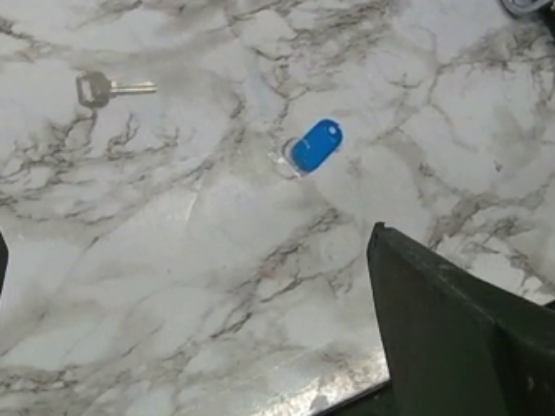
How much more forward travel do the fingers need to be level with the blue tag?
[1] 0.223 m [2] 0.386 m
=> [1] 0.223 m
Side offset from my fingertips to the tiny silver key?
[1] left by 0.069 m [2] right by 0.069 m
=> [1] left by 0.069 m
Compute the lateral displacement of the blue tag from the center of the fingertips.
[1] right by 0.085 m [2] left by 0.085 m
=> [1] right by 0.085 m
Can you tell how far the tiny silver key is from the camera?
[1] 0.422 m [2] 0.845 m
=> [1] 0.422 m
